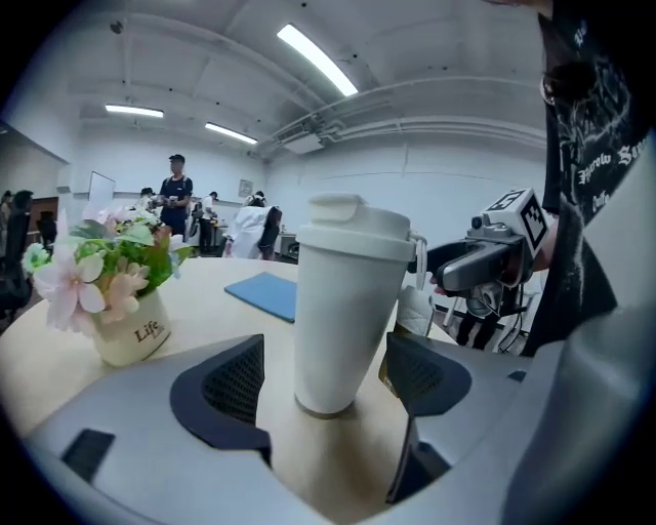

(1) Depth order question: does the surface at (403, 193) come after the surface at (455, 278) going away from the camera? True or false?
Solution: true
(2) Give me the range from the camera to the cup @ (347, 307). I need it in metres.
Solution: 0.09 m
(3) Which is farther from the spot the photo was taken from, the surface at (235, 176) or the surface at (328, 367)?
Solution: the surface at (235, 176)
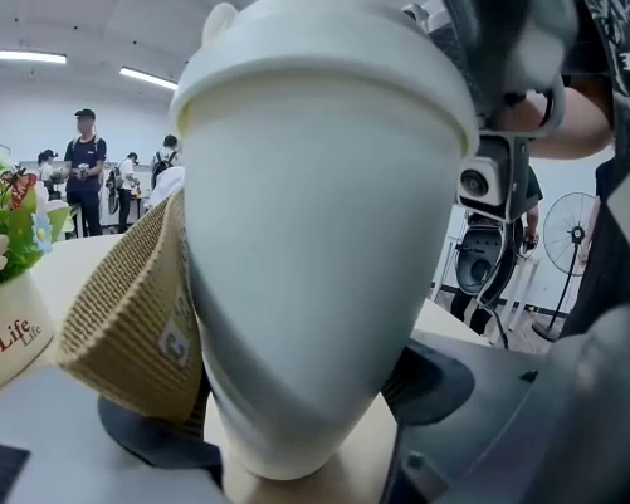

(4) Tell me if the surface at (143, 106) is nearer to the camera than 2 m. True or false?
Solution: false
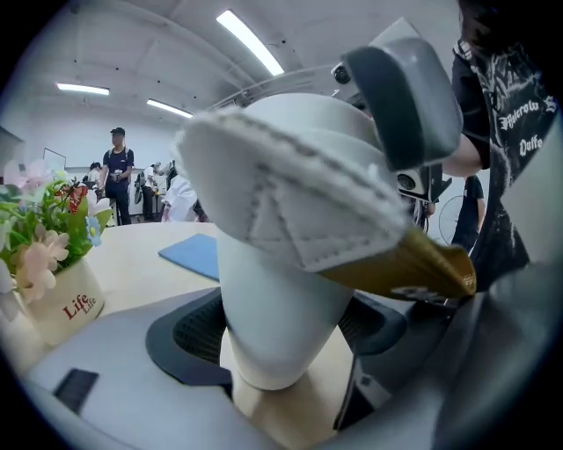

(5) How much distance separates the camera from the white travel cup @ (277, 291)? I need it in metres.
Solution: 0.04 m
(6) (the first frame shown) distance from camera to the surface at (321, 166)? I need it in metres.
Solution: 3.47 m
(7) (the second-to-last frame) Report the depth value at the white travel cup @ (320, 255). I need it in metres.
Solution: 0.05 m
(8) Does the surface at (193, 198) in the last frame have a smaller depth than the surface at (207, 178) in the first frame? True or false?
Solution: true
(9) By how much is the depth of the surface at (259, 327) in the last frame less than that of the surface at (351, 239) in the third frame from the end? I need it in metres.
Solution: 0.03 m
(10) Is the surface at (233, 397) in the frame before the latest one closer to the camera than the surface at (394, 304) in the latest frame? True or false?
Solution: true
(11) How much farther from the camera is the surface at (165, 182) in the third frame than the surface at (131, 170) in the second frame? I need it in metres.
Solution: 0.81 m
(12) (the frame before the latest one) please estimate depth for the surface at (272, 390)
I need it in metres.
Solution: 0.07 m
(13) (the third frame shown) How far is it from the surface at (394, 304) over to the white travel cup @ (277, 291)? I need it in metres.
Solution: 0.29 m
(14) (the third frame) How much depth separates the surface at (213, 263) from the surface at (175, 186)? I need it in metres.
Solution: 0.59 m
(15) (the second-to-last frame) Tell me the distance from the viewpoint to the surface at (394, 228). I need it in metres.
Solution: 0.05 m
